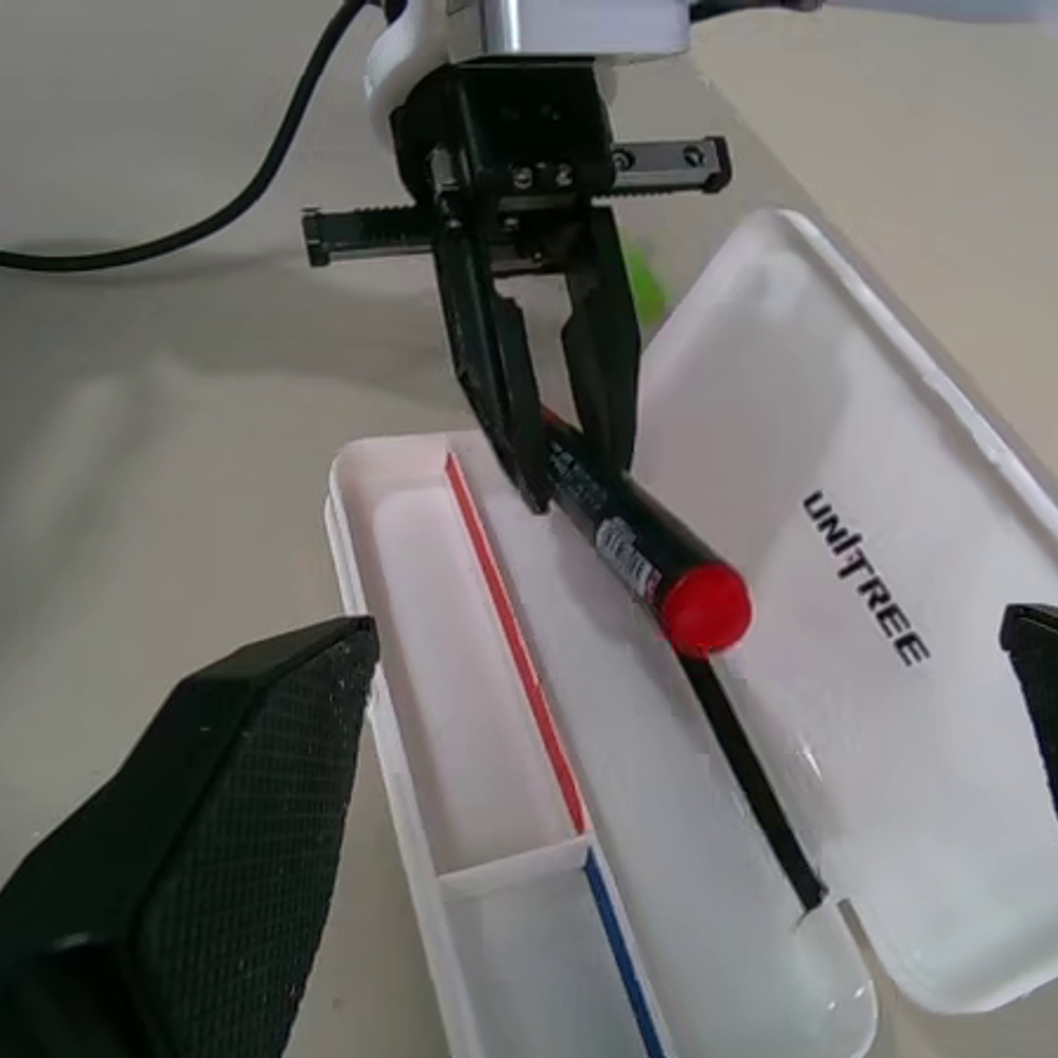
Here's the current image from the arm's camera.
Tell me the distance from the camera to the red marker located at <663, 564>.
=> 21.3 centimeters.
What distance is the lid located at <809, 437> from the camera at?
=> 25.4 centimeters.
For my lab report, what is the width of the red marker located at <663, 564>?
=> 1.9 centimeters.
